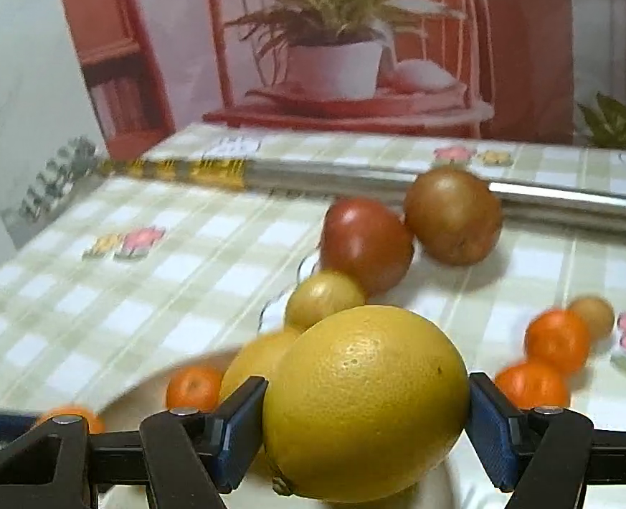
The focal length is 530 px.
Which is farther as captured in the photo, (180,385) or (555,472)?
(180,385)

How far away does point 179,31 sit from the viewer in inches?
31.26

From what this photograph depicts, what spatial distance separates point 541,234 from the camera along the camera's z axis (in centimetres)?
36.1

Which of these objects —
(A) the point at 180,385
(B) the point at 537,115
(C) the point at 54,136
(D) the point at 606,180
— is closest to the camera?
(A) the point at 180,385

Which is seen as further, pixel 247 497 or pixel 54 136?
pixel 54 136

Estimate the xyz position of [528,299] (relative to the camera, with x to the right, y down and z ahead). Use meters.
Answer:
(0.132, 0.027, 0.311)

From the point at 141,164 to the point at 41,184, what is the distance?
0.239 meters

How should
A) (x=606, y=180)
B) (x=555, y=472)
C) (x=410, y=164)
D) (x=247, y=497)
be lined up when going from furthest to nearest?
(x=410, y=164), (x=606, y=180), (x=247, y=497), (x=555, y=472)

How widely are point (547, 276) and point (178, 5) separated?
2.318 feet

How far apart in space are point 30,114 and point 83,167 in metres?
0.813

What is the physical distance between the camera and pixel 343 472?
0.376 ft

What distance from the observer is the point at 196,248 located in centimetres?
44.0

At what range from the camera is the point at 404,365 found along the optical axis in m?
0.119

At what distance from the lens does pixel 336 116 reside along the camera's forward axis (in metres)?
0.781

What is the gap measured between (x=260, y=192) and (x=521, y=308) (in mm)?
279

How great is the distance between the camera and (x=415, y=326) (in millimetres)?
128

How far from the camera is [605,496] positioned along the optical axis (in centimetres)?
18.6

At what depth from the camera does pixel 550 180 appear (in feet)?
1.389

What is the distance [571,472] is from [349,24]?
0.711m

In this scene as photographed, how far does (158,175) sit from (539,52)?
19.31 inches

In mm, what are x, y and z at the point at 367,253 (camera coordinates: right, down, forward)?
(32, 0, 314)

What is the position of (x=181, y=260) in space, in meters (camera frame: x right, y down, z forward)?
(-0.108, 0.005, 0.431)

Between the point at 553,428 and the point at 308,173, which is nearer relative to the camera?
the point at 553,428
